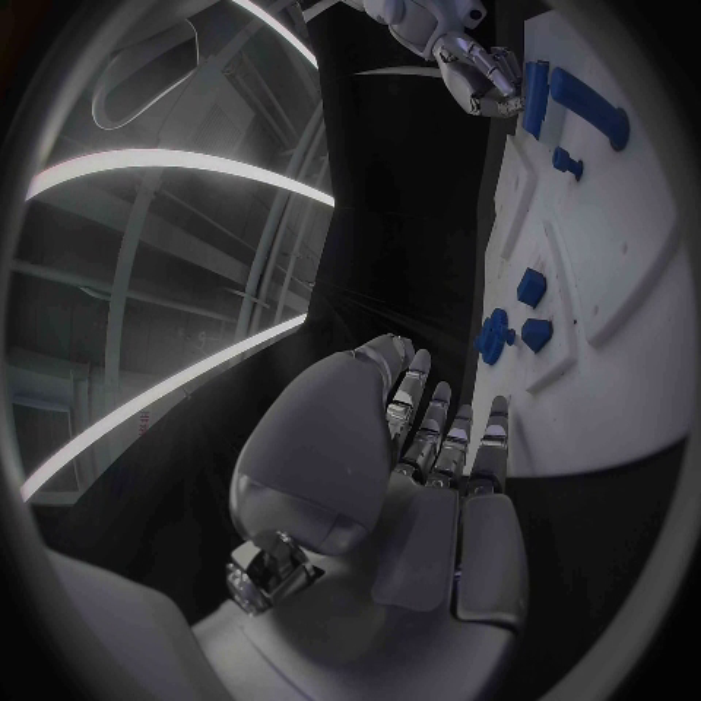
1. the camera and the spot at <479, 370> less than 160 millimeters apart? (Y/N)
N
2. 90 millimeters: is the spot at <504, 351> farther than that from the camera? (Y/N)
Y
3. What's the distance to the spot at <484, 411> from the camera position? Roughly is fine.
205 millimeters
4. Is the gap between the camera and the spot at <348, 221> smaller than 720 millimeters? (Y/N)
N
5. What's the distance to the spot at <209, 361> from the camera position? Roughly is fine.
1353 millimeters
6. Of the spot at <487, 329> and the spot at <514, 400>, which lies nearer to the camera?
the spot at <514, 400>
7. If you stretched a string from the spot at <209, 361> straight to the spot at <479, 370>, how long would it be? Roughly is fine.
1743 millimeters
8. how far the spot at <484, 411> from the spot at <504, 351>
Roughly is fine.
62 millimeters
